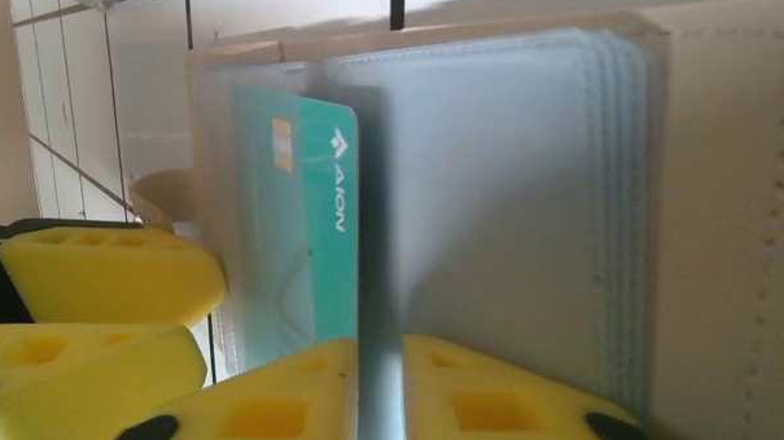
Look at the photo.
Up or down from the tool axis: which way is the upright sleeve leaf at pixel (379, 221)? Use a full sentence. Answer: In the gripper's own frame, pointing straight at the upright sleeve leaf at pixel (379, 221) requires the gripper to move up.
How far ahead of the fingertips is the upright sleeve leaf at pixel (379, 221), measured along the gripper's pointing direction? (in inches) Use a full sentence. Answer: Projected onto the approach axis, the distance from the fingertips to the upright sleeve leaf at pixel (379, 221) comes to 0.5in.
